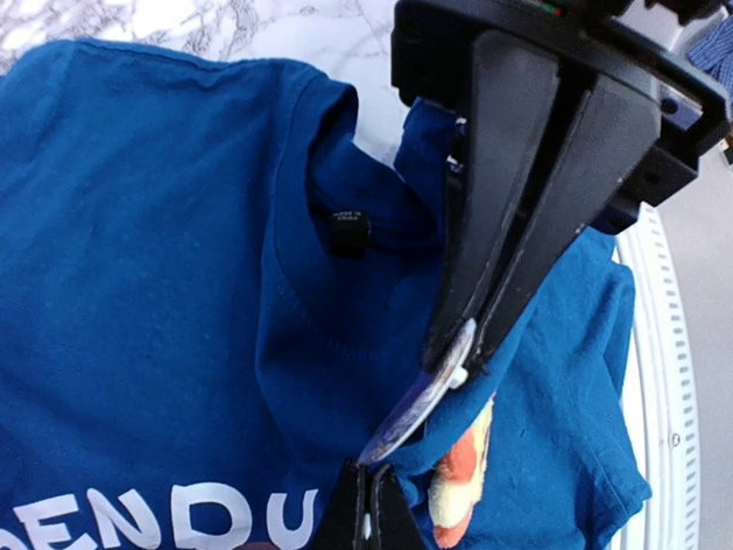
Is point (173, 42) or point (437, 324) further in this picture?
point (173, 42)

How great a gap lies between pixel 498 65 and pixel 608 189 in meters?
0.036

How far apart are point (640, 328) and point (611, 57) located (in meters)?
0.235

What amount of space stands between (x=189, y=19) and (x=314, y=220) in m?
0.158

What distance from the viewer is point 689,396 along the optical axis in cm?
24.0

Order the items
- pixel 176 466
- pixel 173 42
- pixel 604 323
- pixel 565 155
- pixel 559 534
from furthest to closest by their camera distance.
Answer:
pixel 604 323
pixel 173 42
pixel 559 534
pixel 176 466
pixel 565 155

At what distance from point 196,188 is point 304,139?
1.96 inches

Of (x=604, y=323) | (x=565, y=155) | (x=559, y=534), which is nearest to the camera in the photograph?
(x=565, y=155)

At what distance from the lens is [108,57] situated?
5.84 inches

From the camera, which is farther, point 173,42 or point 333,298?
point 173,42

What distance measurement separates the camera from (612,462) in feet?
0.517

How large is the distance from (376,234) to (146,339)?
101 mm

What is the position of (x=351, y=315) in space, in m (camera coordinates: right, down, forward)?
(-0.006, 0.015, 0.149)

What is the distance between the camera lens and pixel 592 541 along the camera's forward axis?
0.146m

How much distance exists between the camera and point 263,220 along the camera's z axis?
0.156 metres

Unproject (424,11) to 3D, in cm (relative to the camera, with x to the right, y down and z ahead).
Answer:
(1.4, -6.4, 8.2)

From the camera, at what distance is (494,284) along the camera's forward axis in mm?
81

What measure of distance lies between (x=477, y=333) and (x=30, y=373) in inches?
5.93

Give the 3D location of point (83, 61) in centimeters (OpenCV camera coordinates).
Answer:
(-14.1, -10.6, 14.2)

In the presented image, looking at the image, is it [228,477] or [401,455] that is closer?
[401,455]

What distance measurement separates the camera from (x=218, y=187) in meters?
0.156

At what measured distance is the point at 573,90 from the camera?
0.262 feet

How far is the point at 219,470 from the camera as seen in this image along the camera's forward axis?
12.0 centimetres
